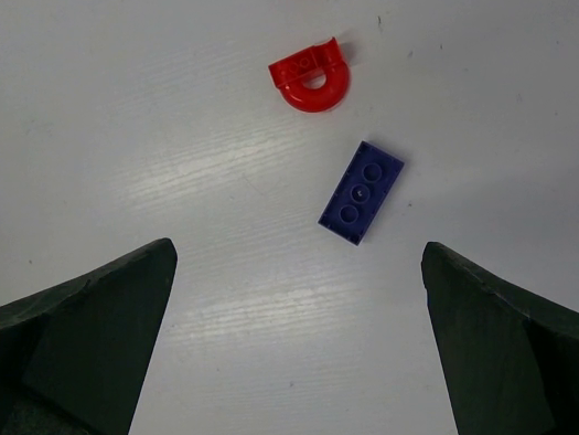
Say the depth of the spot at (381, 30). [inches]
11.0 in
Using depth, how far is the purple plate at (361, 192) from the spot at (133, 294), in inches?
7.8 in
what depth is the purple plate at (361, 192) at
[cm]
29.3 cm
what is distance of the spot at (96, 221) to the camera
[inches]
14.1 in
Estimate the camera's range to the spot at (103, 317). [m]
0.105 m
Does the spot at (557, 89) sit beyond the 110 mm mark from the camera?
Yes
